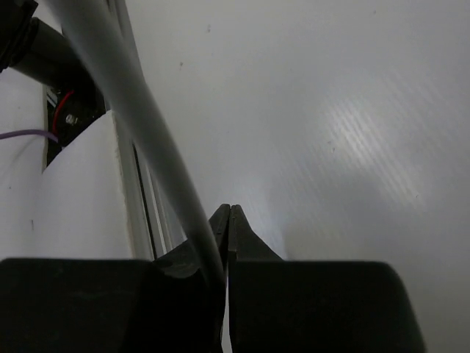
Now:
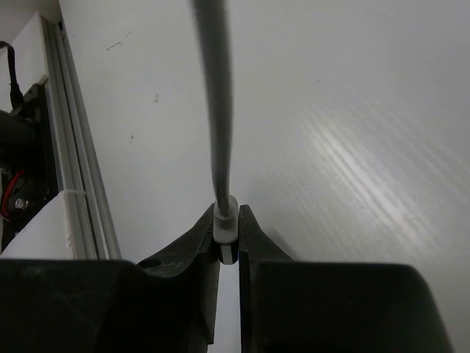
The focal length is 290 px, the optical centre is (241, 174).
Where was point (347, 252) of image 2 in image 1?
[389, 163]
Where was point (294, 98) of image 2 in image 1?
[352, 29]
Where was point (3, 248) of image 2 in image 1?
[48, 163]
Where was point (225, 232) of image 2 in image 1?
on the gripper
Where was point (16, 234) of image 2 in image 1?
[63, 148]
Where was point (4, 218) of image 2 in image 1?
[52, 137]
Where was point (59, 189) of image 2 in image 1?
[106, 109]
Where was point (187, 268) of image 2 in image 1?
on the gripper
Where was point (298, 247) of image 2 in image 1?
[342, 159]
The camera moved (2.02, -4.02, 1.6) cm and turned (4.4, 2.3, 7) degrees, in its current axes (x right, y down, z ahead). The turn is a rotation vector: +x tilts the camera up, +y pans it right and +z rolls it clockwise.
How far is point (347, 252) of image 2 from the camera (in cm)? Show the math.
Match in image 1: (389, 163)
Lens distortion: small
Without the rotation = (389, 163) rotated by (-4.4, -2.3, -7) degrees = (373, 168)
Shift in y = 168 − 252 = -84 px
Pixels from centre = 168 − 174 = -6 px
Depth = (focal length × move down − pixels from centre × move ahead) ÷ shift = (290 × (-4.02) − (-6) × 1.6) ÷ (-84) = (-1165.8 − (-9.6)) ÷ (-84) = -1156.2 ÷ (-84) = 13.8 cm
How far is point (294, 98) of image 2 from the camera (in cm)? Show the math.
Match in image 1: (352, 29)
Lens distortion: small
Without the rotation = (352, 29) rotated by (-4.4, -2.3, -7) degrees = (319, 46)
Shift in y = 46 − 98 = -52 px
Pixels from centre = 46 − 174 = -128 px
Depth = (focal length × move down − pixels from centre × move ahead) ÷ shift = (290 × (-4.02) − (-128) × 1.6) ÷ (-52) = (-1165.8 − (-204.8)) ÷ (-52) = -961 ÷ (-52) = 18.5 cm
